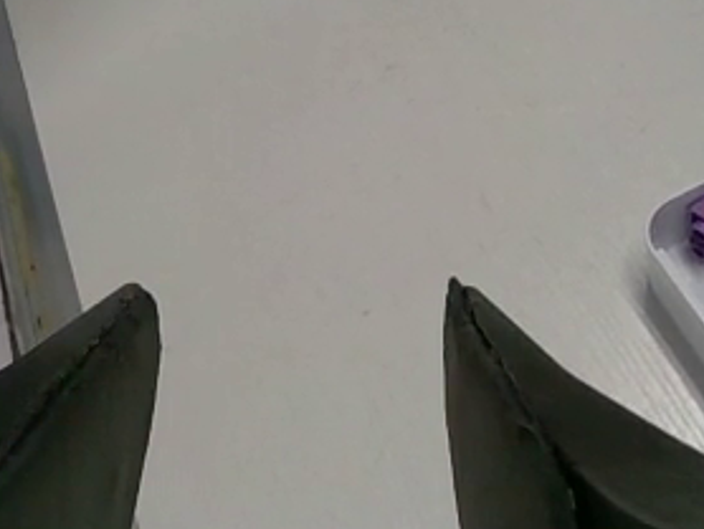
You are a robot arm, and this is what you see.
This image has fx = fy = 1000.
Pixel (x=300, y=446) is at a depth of 17.8 inches.
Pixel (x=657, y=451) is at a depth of 3.4 inches.
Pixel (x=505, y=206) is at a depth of 18.8 inches.
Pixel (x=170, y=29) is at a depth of 23.6 inches.
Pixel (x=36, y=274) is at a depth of 21.3 inches.
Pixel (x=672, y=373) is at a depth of 16.6 inches.
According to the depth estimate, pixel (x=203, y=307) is 19.7 inches from the camera.
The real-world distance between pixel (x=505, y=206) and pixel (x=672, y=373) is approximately 4.4 inches.
